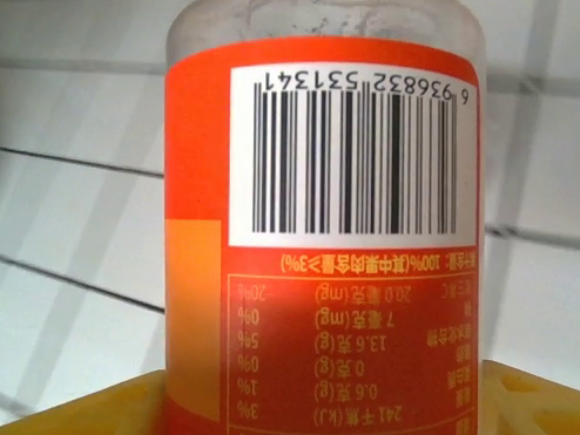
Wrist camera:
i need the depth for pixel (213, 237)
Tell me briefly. Around 6.4 cm.
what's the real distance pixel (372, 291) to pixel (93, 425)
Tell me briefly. About 4.7 cm, straight-line.
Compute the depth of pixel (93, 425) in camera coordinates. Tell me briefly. Approximately 7.0 cm.
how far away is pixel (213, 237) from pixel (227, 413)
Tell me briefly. I get 2.3 cm.
